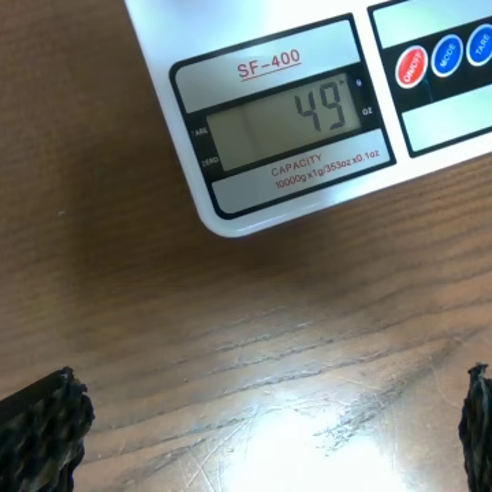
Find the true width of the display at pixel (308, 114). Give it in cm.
1.9 centimetres
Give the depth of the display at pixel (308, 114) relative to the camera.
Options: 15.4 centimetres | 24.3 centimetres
15.4 centimetres
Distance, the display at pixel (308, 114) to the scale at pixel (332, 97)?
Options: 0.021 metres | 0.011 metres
0.011 metres
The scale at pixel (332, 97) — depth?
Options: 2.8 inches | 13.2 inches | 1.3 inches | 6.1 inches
6.1 inches
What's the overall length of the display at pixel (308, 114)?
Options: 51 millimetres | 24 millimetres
51 millimetres
